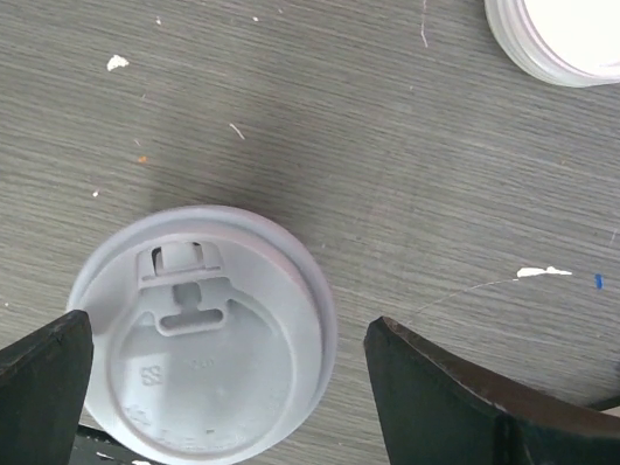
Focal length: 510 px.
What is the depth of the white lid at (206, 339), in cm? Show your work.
Physical size ≈ 8.2 cm
Edge pixels: (183, 209), (228, 464)
Size in pixels = √((228 − 183)² + (464 − 209)²) = 259 px
Distance from the camera = focal length × physical size ÷ size in pixels = 510 × 8.2 ÷ 259 = 16.1 cm
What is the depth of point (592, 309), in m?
0.255
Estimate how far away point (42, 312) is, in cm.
26.7
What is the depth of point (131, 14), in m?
0.233
